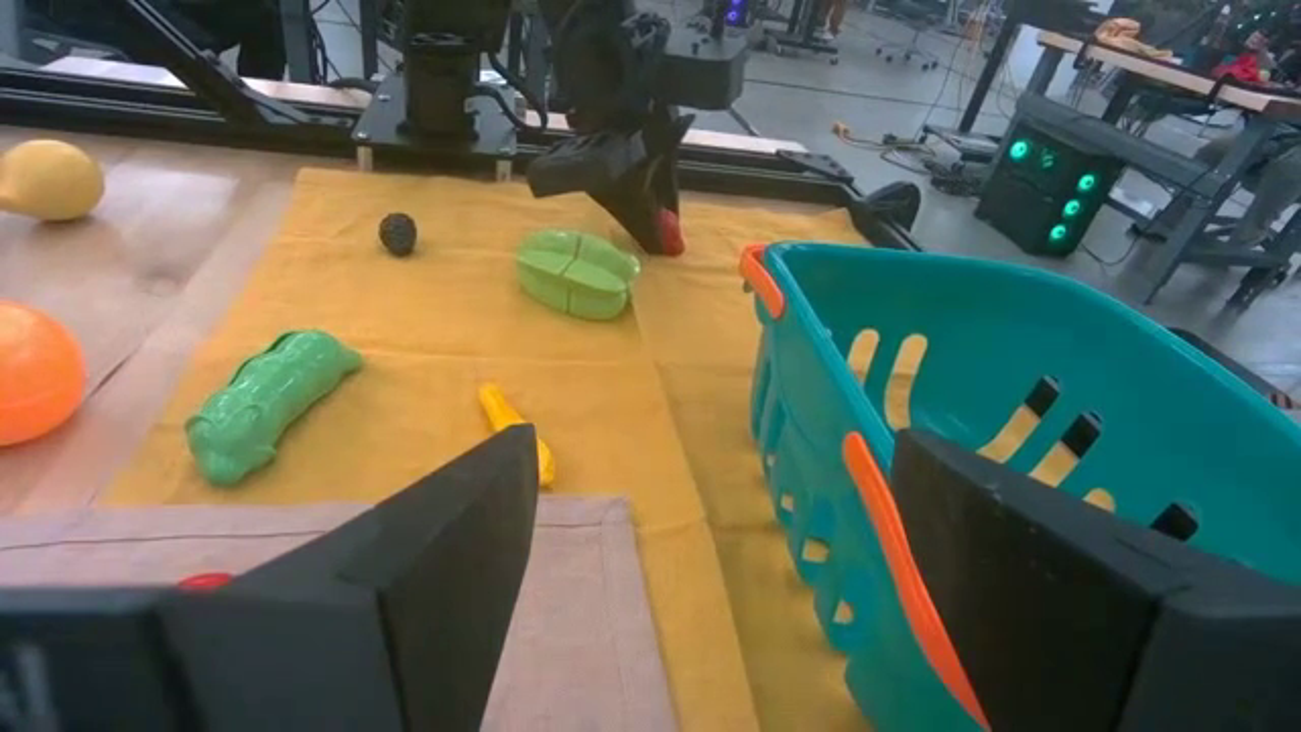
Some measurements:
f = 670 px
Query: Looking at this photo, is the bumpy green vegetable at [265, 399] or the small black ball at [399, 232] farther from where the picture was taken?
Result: Of the bumpy green vegetable at [265, 399] and the small black ball at [399, 232], the one farther from the camera is the small black ball.
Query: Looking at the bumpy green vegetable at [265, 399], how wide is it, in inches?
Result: The bumpy green vegetable at [265, 399] is approximately 1.2 inches in width.
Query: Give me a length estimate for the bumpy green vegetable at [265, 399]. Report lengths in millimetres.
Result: The length of the bumpy green vegetable at [265, 399] is about 79 millimetres.
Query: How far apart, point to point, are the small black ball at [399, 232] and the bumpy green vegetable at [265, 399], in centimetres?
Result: In the real scene, the small black ball at [399, 232] and the bumpy green vegetable at [265, 399] are separated by 17.3 centimetres, point to point.
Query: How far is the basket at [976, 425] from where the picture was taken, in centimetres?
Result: The basket at [976, 425] lies at roughly 33.6 centimetres from the camera.
